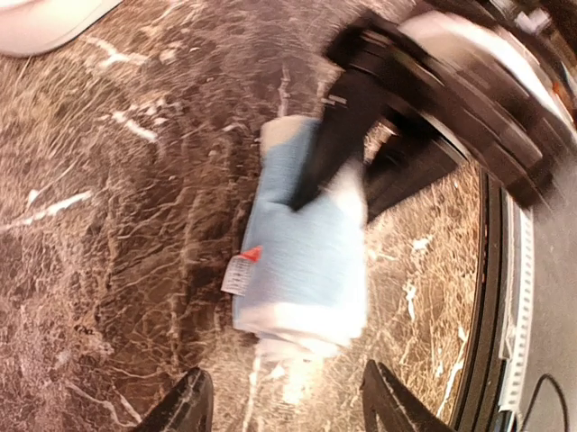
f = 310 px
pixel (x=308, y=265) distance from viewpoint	130mm
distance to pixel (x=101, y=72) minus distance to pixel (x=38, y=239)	41mm
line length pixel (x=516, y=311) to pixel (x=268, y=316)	301mm
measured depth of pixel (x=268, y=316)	123mm
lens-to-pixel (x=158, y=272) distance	167mm
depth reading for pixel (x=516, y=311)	259mm
